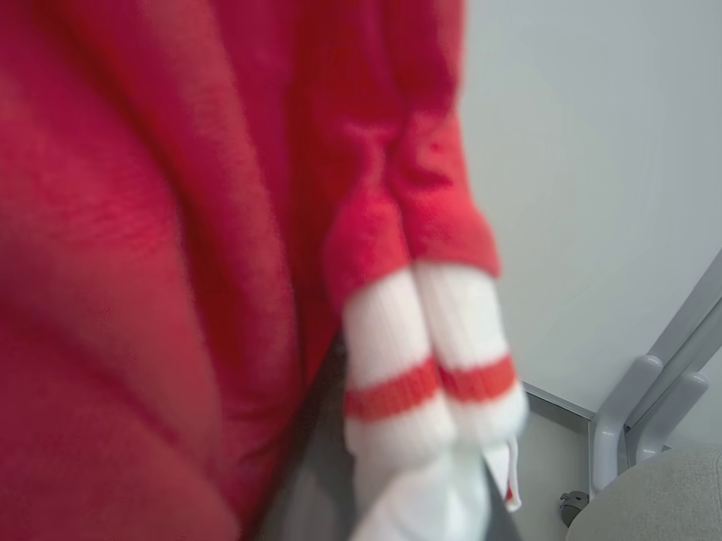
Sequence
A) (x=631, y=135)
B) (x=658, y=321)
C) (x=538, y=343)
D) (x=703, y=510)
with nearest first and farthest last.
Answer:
(x=703, y=510), (x=631, y=135), (x=658, y=321), (x=538, y=343)

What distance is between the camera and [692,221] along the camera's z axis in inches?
18.45

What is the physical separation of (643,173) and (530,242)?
173 mm

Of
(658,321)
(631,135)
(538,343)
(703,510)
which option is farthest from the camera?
(538,343)

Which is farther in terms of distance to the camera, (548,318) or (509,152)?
(548,318)

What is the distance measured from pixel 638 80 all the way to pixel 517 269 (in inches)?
11.93

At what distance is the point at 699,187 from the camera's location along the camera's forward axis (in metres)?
0.450

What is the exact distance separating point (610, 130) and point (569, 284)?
23.4 centimetres

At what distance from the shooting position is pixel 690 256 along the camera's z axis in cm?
48.6

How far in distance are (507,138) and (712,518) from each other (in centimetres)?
47.7

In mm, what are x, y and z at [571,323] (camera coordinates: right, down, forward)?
(351, 89, 602)

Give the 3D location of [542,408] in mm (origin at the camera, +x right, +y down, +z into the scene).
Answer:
(366, 278, 727)

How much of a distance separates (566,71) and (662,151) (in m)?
0.161

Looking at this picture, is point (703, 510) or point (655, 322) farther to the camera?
point (655, 322)

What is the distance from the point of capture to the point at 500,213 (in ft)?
1.920

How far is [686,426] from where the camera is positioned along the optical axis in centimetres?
57.5

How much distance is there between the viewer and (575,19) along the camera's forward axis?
0.442 m

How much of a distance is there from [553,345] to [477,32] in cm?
51.1

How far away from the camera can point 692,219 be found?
467 millimetres

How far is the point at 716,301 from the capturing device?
492mm

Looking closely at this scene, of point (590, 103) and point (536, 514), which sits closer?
point (590, 103)

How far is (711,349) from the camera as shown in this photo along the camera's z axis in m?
0.515

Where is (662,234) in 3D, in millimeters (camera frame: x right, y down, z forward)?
(417, -50, 491)
